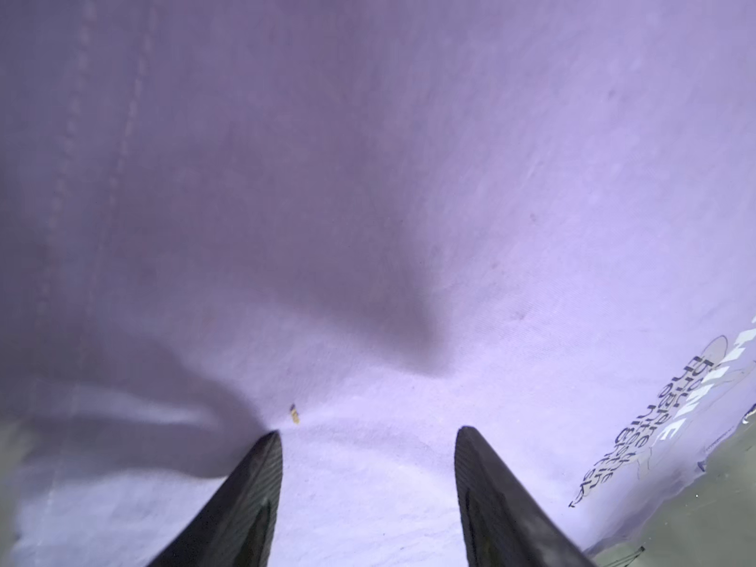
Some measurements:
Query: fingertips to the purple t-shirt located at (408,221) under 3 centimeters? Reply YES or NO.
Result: NO
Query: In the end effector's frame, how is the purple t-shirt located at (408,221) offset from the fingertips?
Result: right by 1.0 centimeters / up by 6.4 centimeters / forward by 0.9 centimeters
